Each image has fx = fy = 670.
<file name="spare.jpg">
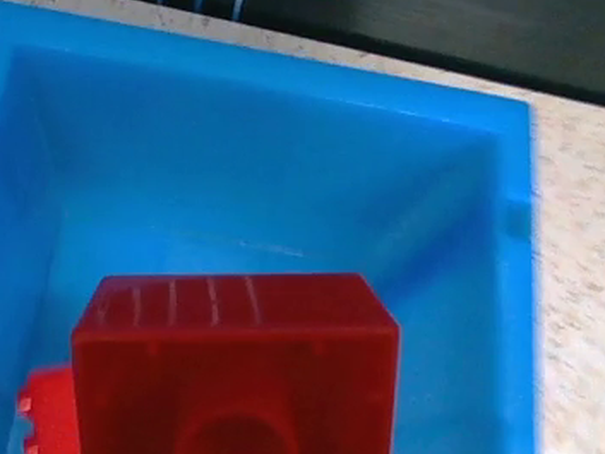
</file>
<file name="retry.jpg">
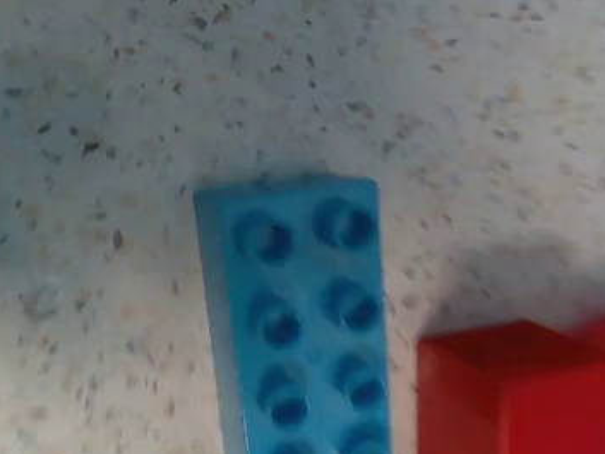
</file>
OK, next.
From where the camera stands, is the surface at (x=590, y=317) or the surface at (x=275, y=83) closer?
The closer one is the surface at (x=275, y=83).
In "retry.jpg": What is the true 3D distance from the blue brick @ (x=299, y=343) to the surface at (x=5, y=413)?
Around 0.060 metres, point to point.
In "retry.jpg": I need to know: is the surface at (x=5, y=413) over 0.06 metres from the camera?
yes
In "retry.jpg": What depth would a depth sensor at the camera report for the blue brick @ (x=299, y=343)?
Estimated at 0.126 metres.
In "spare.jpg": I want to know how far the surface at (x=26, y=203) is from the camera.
Approximately 0.198 metres.
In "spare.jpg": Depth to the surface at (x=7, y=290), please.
I'd say 0.191 metres.
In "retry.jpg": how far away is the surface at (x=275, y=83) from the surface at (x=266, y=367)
Close to 0.057 metres.
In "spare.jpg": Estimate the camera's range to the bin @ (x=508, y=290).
Somewhere near 0.175 metres.
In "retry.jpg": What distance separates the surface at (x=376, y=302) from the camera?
0.130 metres.
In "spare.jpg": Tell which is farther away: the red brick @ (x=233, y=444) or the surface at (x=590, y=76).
The surface at (x=590, y=76) is farther.
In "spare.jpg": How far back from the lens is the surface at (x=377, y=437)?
I'd estimate 0.068 metres.
